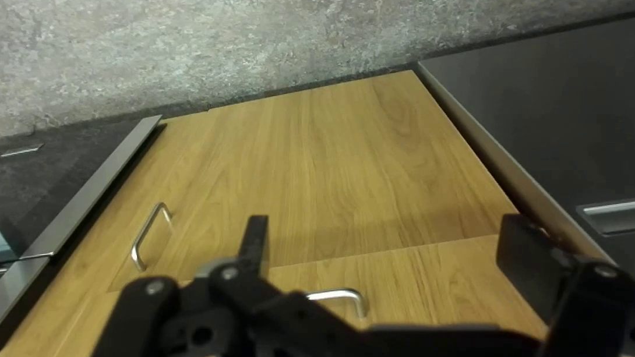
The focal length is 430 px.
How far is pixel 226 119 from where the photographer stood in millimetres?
866

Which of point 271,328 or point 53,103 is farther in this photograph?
point 53,103

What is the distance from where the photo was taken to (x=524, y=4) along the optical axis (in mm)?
922

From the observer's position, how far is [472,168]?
53.1 centimetres

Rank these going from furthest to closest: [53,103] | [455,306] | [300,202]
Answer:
[53,103]
[300,202]
[455,306]

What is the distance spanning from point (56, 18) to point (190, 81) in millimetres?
312

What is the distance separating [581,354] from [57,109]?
118.1cm

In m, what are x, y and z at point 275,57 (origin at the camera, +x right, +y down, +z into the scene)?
(-0.097, -0.276, 0.968)

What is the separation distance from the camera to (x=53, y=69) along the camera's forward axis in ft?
3.187

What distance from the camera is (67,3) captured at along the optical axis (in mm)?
901

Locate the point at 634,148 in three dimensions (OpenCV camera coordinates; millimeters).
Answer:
(321, -31, 448)

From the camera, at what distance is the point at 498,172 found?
50.5 cm

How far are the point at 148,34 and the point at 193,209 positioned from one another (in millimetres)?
553

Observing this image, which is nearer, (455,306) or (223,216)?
(455,306)

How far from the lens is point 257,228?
146 mm

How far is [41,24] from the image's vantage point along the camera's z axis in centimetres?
92.1

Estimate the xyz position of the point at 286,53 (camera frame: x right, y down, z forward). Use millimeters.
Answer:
(-71, -284, 965)

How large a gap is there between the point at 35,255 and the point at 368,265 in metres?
0.410

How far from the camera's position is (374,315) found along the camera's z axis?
338mm

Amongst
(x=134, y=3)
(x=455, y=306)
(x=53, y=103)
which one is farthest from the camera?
(x=53, y=103)

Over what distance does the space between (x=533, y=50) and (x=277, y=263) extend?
630 millimetres

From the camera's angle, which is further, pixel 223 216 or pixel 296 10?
pixel 296 10

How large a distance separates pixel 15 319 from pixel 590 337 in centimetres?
52.6
